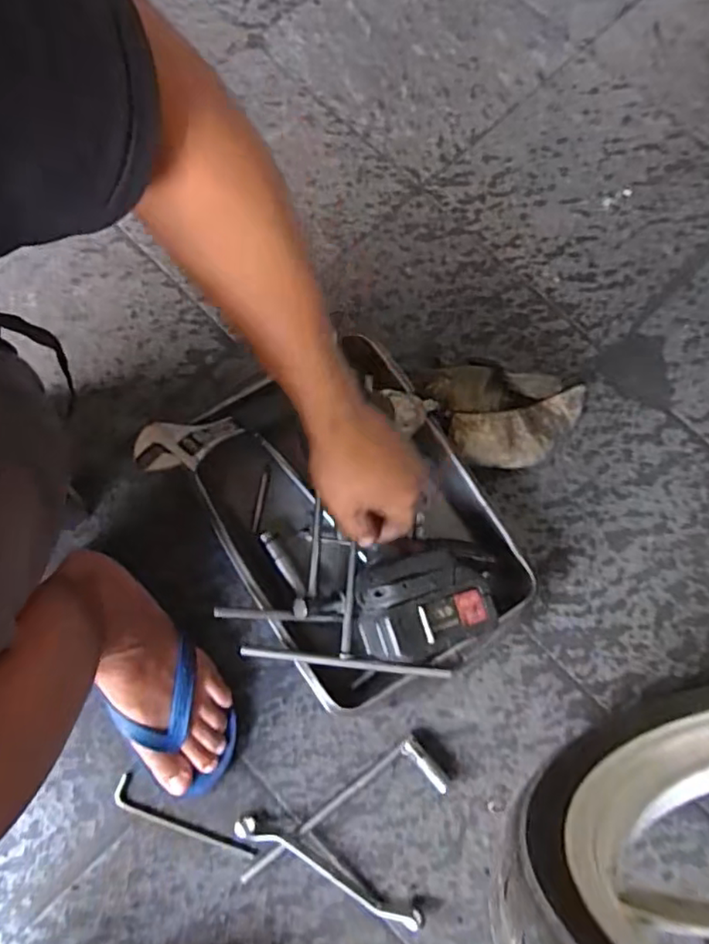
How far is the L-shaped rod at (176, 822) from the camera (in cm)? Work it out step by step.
Edges: (119, 779), (250, 857)
Real span across the line of sight ≈ 14.8 cm
Span in the image = √((250 - 119)² + (857 - 779)²) = 152 px
Focal length ≈ 620 px
Depth = focal length · real span / span in the image = 620 · 14.8 / 152 = 60.4 cm
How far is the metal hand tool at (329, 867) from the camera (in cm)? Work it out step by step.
Edges: (242, 818), (425, 923)
Real span across the line of sight ≈ 19.9 cm
Span in the image = √((425 - 242)² + (923 - 818)²) = 211 px
Depth = focal length · real span / span in the image = 620 · 19.9 / 211 = 58.5 cm
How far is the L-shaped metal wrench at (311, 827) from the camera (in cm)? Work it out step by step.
Edges: (243, 840), (440, 743)
Real span across the line of sight ≈ 21.1 cm
Span in the image = √((440 - 243)² + (840 - 743)²) = 220 px
Depth = focal length · real span / span in the image = 620 · 21.1 / 220 = 59.5 cm
